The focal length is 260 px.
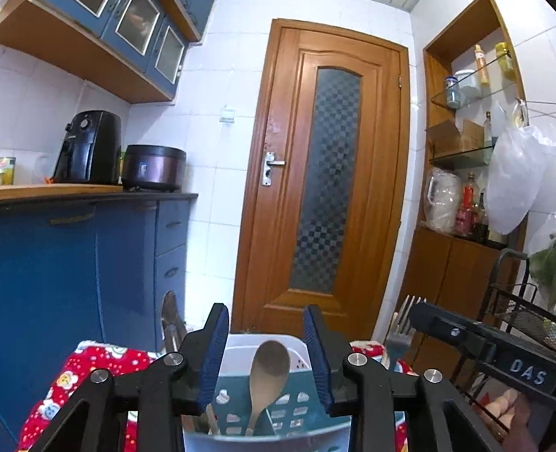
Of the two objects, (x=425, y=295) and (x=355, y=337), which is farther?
(x=355, y=337)

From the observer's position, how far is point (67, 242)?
447 millimetres

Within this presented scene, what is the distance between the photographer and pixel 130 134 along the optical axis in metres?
1.30

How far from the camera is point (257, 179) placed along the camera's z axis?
4.350ft

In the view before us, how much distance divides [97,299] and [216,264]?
82.6 cm

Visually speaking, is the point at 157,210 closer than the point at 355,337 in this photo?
Yes

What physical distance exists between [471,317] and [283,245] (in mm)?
982

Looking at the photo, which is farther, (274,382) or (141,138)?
(141,138)

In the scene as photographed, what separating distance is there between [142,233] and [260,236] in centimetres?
65.2

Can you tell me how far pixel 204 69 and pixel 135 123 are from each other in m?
0.53

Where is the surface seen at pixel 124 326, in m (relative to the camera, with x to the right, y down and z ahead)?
(-0.543, 0.347, 0.734)

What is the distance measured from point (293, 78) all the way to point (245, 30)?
1.541 feet

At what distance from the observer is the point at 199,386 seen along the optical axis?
65 millimetres

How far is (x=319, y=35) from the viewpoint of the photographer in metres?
1.23

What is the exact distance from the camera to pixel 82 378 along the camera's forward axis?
0.23 meters

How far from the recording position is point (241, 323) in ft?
4.65

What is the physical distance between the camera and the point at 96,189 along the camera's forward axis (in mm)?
533

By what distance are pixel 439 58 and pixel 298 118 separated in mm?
1019

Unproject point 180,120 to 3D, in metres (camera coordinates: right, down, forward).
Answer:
(-0.542, -0.607, 1.294)

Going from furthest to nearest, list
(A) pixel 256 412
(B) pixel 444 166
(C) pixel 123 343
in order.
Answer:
(B) pixel 444 166
(C) pixel 123 343
(A) pixel 256 412

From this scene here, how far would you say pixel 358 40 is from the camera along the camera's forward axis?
1.22m

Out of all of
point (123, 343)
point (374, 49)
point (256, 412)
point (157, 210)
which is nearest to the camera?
point (256, 412)

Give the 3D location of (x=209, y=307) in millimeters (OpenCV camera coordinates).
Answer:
(-406, 479, 1417)
